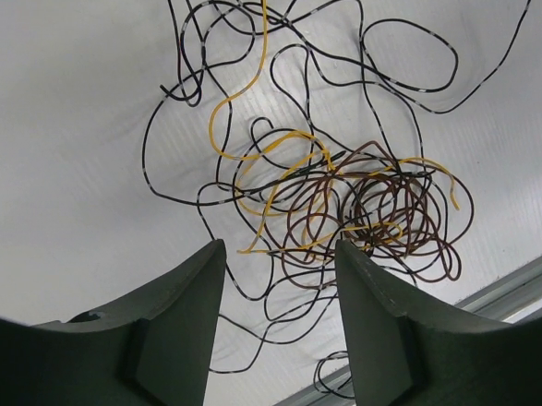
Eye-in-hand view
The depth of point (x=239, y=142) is 22.2 centimetres.
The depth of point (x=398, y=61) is 22.5 centimetres.
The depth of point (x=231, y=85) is 21.2 centimetres.
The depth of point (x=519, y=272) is 28.9 centimetres.
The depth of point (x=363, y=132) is 23.3 centimetres.
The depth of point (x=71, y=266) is 22.6 centimetres.
